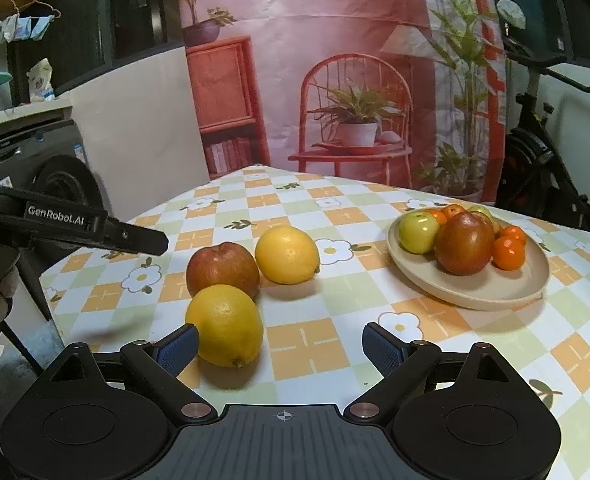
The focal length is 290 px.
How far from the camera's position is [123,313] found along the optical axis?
25.5cm

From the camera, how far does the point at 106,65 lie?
0.966 metres

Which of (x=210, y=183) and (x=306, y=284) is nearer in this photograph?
(x=306, y=284)

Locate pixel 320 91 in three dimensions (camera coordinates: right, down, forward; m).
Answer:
(0.086, -0.483, 0.839)

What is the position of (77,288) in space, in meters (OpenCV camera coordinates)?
(-0.293, 0.061, 0.301)

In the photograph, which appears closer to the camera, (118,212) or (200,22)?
(200,22)

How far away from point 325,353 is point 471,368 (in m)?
0.147

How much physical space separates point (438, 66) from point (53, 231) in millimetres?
1154

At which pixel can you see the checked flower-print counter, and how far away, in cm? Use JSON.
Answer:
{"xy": [306, 348], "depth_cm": 20.6}

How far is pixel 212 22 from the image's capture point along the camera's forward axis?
67.8cm

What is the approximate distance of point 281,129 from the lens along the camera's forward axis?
2.906ft

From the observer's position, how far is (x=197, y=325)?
0.173m

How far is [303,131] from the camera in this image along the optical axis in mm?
899

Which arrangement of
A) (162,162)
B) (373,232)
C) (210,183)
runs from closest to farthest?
(373,232)
(210,183)
(162,162)

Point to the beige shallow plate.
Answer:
(474, 294)

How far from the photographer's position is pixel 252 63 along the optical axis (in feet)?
2.522

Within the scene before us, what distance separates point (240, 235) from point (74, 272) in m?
0.268

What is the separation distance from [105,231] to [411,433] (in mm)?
169

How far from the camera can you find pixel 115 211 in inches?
47.58
